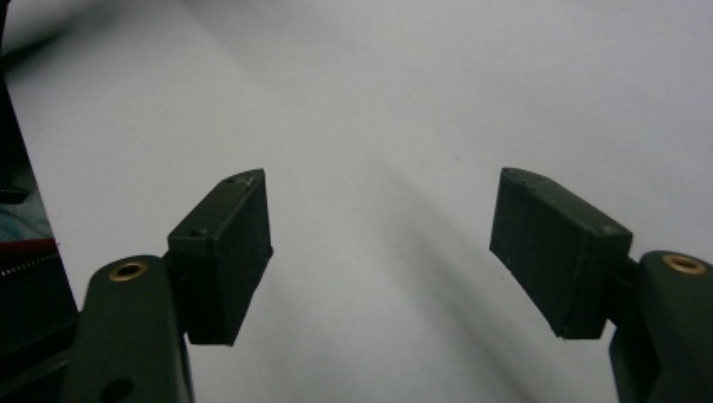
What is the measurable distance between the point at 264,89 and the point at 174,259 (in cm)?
17.4

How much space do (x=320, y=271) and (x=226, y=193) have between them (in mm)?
80

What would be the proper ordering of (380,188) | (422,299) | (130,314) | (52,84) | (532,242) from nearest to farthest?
(130,314) → (532,242) → (422,299) → (380,188) → (52,84)

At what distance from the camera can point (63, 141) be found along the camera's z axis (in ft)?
0.815

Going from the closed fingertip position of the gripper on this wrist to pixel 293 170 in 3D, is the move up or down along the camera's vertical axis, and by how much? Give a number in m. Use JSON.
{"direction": "up", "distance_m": 0.022}

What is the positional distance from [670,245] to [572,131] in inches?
2.32

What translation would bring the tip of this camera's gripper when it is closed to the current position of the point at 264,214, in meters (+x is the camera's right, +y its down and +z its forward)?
(-0.034, -0.003, -0.012)

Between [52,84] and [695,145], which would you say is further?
[52,84]

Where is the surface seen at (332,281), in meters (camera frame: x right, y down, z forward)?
(-0.010, 0.034, 0.156)

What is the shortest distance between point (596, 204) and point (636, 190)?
16 millimetres

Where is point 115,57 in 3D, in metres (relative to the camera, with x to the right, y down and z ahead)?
(-0.188, -0.112, 0.284)

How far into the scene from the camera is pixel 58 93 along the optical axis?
0.279 meters

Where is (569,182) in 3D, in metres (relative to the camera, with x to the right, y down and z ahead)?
(0.089, -0.008, 0.151)

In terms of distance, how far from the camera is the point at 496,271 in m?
0.142

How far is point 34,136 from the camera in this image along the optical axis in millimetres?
259

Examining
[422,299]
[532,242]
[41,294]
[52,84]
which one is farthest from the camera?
[52,84]

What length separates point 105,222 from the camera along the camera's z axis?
0.205 metres

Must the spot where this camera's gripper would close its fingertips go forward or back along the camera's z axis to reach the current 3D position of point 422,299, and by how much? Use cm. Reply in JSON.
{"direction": "forward", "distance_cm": 3.1}

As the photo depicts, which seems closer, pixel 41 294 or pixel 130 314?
pixel 130 314

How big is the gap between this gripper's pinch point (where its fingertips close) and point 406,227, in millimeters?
49

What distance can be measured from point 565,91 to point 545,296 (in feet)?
0.426

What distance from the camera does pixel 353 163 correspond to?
0.182m

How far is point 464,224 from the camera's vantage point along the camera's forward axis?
0.154 meters

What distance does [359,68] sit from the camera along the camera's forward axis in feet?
0.700

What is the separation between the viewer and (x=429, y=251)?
152 millimetres

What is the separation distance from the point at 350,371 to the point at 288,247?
0.061 m

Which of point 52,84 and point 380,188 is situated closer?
point 380,188
